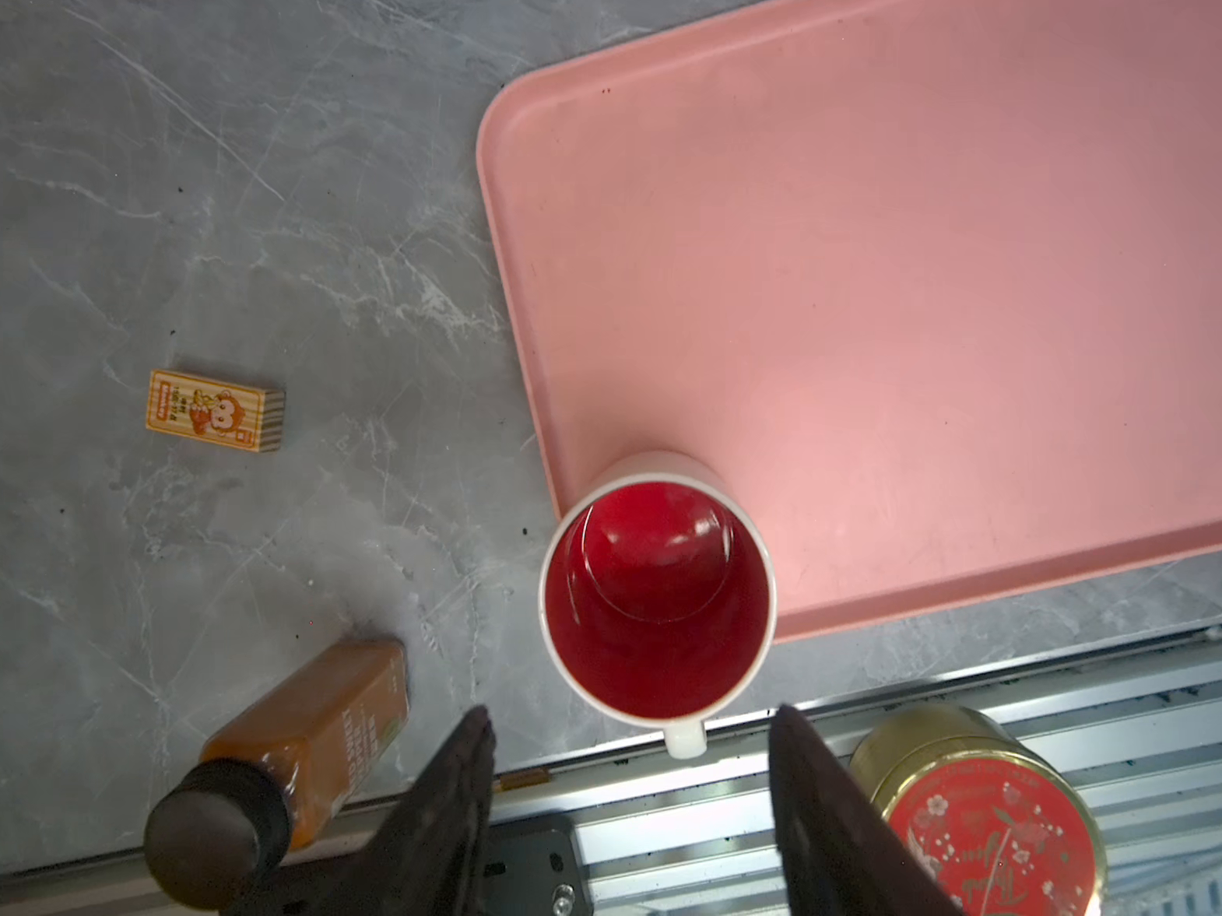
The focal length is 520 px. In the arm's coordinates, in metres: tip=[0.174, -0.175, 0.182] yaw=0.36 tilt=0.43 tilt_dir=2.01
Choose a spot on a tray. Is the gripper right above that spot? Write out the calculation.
Tray: pixel (954, 256)
Spot straight below the gripper: (638, 538)
Offset right in the picture ≈ 0.150 m
Offset up in the picture ≈ 0.125 m
Picture right, in the arm's axes = (cos(yaw), sin(yaw)) = (cos(0.36), sin(0.36)) = (0.936, 0.352)
Picture up, in the arm's axes = (-sin(yaw), cos(yaw)) = (-0.352, 0.936)
Move = offset right × picture right + offset up × picture up = 0.150 × (0.936, 0.352) + 0.125 × (-0.352, 0.936) = (0.096, 0.170) m
Goal = tip + move = (0.174, -0.175) + (0.096, 0.170) = (0.270, -0.005) m
Length of the move = √(0.096² + 0.170²) = 0.195 m
Lined up (within 0.02 m)? 0.195 ≥ 0.02, so no
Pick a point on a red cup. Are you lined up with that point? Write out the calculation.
Red cup: pixel (658, 577)
Spot straight below the gripper: (638, 538)
Offset right in the picture ≈ 0.009 m
Offset up in the picture ≈ -0.017 m
Picture right, in the arm's axes = (cos(yaw), sin(yaw)) = (cos(0.36), sin(0.36)) = (0.936, 0.352)
Picture up, in the arm's axes = (-sin(yaw), cos(yaw)) = (-0.352, 0.936)
Move = offset right × picture right + offset up × picture up = 0.009 × (0.936, 0.352) + (-0.017) × (-0.352, 0.936) = (0.014, -0.013) m
Goal = tip + move = (0.174, -0.175) + (0.014, -0.013) = (0.188, -0.188) m
Length of the move = √(0.014² + (-0.013)²) = 0.019 m
Lined up (within 0.02 m)? 0.019 < 0.02, so yes
